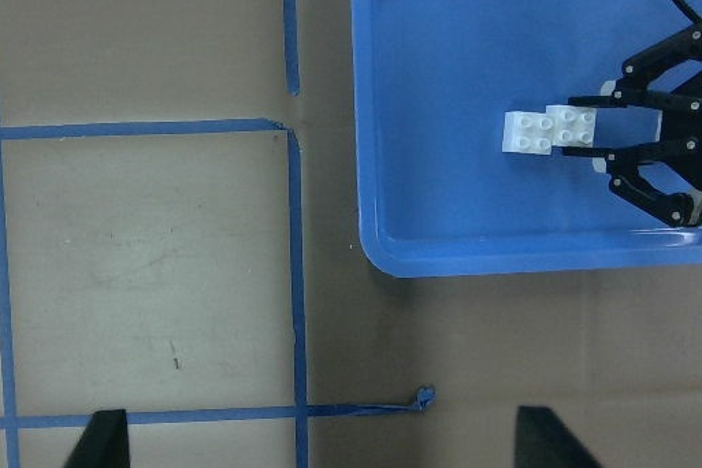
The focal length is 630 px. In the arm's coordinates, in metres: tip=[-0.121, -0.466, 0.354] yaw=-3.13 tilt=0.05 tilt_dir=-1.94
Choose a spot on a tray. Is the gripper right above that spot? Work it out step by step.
Tray: at (486, 21)
Going straight down, the gripper lands at: (284, 229)
Offset right in the image ≈ 0.165 m
Offset up in the image ≈ 0.167 m
Image right, in the arm's axes = (cos(yaw), sin(yaw)) = (cos(-3.13), sin(-3.13)) = (-1.000, -0.012)
Image up, in the arm's axes = (-sin(yaw), cos(yaw)) = (0.012, -1.000)
Move = offset right * image right + offset up * image up = 0.165 * (-1.000, -0.012) + 0.167 * (0.012, -1.000) = (-0.163, -0.169) m
Target = tip + move = (-0.121, -0.466) + (-0.163, -0.169) = (-0.284, -0.635) m
Length of the move = sqrt((-0.163)^2 + (-0.169)^2) = 0.235 m
Lined up (within 0.02 m)? 0.235 >= 0.02, so no
